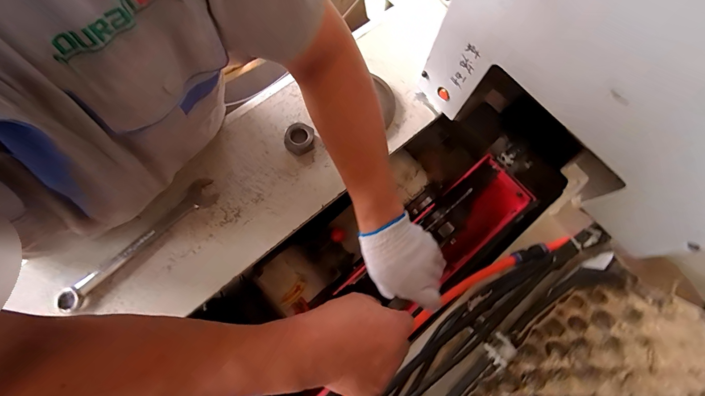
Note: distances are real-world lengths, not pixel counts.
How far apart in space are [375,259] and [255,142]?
0.271 m

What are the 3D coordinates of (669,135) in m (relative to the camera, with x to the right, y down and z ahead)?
(0.300, -0.059, 0.300)

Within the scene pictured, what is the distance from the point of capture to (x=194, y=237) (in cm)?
46.9

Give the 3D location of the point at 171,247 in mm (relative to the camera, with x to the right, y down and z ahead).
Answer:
(-267, 73, 467)

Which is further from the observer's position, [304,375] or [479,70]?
[479,70]

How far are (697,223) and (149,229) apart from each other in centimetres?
66.7

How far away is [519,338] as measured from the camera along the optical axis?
424 millimetres

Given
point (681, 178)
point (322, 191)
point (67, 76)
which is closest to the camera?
point (67, 76)

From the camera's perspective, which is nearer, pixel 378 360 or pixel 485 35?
pixel 378 360

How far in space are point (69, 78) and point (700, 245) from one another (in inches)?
23.00

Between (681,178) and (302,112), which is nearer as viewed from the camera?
(681,178)

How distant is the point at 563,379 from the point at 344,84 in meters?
0.450

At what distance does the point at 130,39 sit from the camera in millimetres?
221

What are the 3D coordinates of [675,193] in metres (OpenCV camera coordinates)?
(0.330, -0.005, 0.323)

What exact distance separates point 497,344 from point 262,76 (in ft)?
2.989

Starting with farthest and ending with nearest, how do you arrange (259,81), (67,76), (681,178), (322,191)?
1. (259,81)
2. (322,191)
3. (681,178)
4. (67,76)

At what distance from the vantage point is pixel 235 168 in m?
0.502

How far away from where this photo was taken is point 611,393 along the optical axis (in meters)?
0.374

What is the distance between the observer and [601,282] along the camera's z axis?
0.426 m

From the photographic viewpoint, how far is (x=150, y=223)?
472 millimetres

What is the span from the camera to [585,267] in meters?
0.444

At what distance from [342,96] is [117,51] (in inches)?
8.97

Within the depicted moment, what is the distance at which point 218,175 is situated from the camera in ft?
1.637
